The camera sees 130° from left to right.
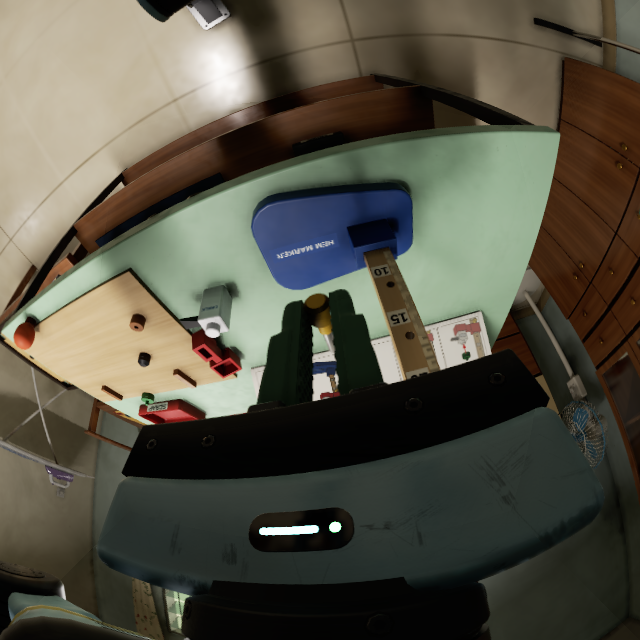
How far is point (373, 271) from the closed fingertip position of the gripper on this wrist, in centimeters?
9.7

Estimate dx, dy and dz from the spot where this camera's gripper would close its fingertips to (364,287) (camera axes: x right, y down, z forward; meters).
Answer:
(0.058, -0.038, 0.212)

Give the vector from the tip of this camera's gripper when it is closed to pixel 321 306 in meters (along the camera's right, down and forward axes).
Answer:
(0.001, -0.002, -0.013)

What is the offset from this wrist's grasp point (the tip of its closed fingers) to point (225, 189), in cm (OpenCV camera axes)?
(-8.9, -11.9, 8.4)

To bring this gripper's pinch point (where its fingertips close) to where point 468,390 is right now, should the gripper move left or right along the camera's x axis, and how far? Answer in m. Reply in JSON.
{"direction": "right", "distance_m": 0.033}

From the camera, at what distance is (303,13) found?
47.8cm

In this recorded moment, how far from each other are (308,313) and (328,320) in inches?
0.46

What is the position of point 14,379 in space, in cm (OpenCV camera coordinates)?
(-260.1, 50.7, 133.7)

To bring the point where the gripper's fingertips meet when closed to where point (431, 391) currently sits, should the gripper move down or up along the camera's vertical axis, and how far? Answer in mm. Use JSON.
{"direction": "down", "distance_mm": 21}

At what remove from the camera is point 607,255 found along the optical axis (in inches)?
27.85

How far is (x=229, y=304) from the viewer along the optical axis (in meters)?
0.334

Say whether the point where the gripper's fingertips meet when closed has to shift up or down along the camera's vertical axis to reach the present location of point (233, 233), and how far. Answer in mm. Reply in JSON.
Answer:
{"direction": "up", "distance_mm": 85}

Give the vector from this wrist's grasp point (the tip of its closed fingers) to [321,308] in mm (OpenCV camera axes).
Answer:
(1, -1, -13)

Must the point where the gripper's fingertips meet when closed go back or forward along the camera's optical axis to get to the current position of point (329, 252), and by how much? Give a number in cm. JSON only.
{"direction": "forward", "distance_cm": 13.5}

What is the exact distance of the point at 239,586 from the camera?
0.094 feet

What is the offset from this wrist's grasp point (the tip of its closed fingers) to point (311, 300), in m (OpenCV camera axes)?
(-0.004, -0.005, -0.009)

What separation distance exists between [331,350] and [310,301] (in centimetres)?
4.4

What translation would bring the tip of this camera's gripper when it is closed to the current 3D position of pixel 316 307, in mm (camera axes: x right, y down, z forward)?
(-2, -1, -13)

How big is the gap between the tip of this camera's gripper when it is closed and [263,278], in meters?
0.196
